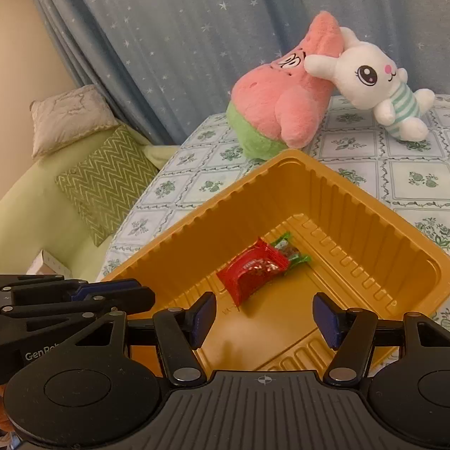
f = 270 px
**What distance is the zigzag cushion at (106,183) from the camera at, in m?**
0.947 metres

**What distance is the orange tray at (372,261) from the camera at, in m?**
0.220 metres

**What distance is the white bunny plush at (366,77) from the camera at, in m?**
0.276 metres

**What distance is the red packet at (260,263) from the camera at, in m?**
0.244 metres

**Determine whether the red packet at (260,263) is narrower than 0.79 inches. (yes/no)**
No

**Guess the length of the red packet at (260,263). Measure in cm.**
6.1 centimetres

